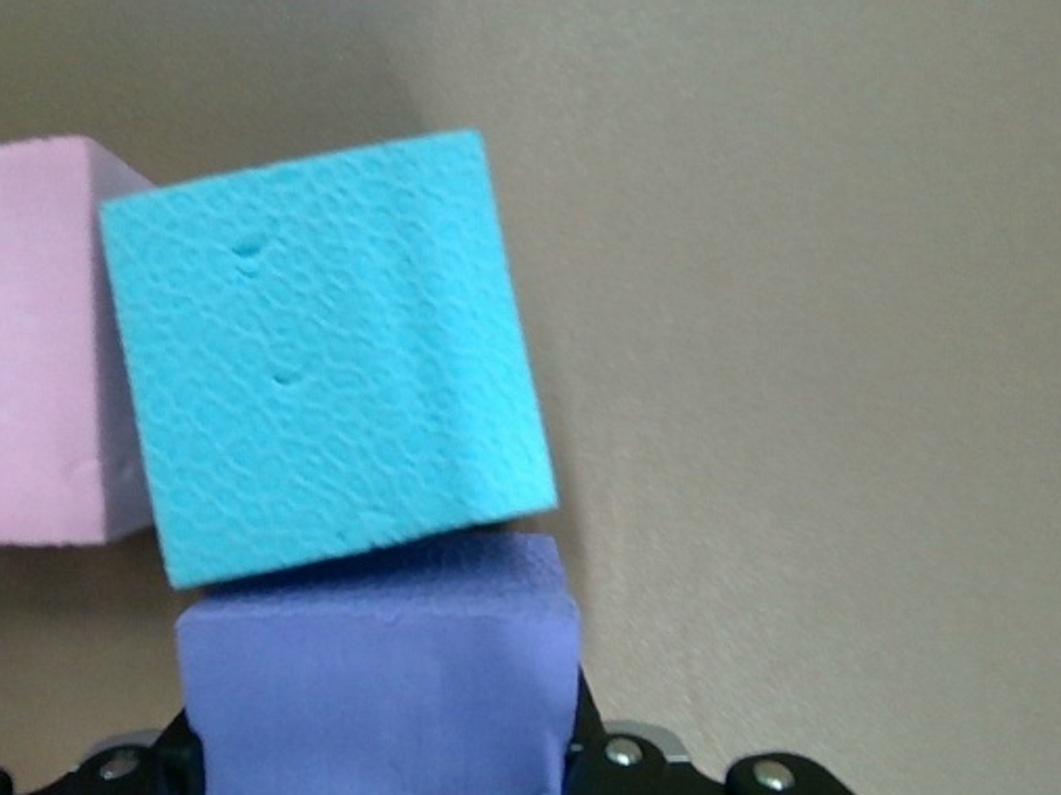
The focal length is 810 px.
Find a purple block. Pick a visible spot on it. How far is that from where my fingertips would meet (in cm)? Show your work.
Where the fingertips would meet: at (401, 678), depth ≈ 16.4 cm
Purple block: at (381, 699), depth ≈ 11.5 cm
Forward = object depth - fingertip depth = 11.5 - 16.4 = -4.9 cm
Right of the fingertips ≈ 0.0 cm
Down from the fingertips ≈ -1.5 cm
Straight-line distance = √(forward² + right² + down²) = √((-4.9)² + 0.0² + (-1.5)²) = 5.1 cm
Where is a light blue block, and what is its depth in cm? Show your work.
Location: (335, 402)
Opposite edges: (283, 164), (365, 549)
Size in pixels = √((365 - 283)² + (549 - 164)²) = 394 px
Actual size ≈ 5.8 cm
Distance = focal length · actual size / size in pixels = 810 · 5.8 / 394 = 11.9 cm
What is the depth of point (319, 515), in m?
0.117
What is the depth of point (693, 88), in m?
0.184
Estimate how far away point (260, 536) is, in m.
0.117
